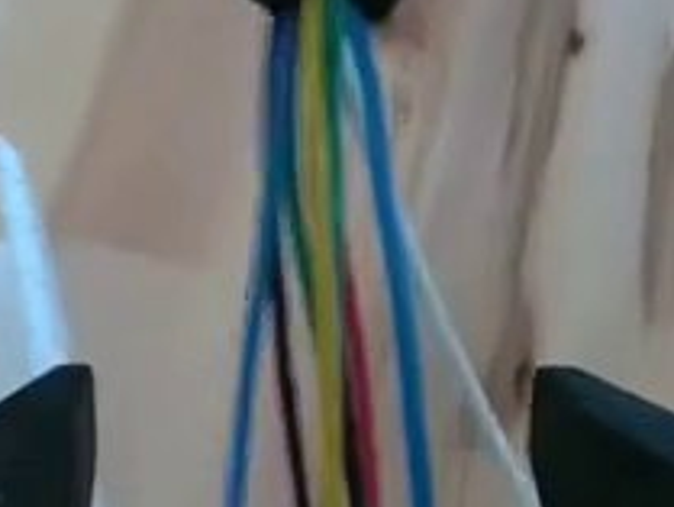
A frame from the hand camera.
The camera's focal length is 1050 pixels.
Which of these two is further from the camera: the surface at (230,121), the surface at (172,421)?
the surface at (230,121)

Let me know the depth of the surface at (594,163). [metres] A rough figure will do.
about 0.30 m

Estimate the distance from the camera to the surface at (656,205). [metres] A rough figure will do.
about 0.30 m

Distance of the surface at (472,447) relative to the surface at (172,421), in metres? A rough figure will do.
about 0.07 m

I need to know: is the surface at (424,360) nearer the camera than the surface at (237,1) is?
yes

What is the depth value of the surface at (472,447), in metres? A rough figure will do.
about 0.26 m

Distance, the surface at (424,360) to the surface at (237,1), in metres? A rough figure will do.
about 0.13 m

